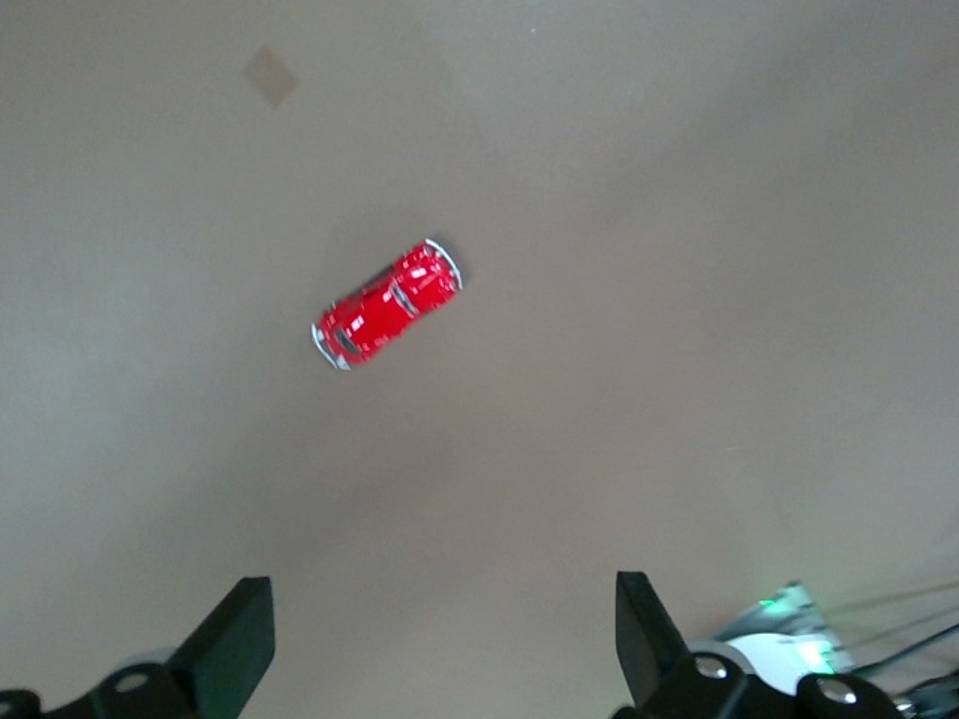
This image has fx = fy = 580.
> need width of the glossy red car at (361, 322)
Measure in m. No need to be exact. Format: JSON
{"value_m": 0.04}
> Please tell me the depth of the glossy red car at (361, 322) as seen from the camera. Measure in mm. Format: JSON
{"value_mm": 418}
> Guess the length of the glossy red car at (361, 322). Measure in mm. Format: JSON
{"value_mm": 120}
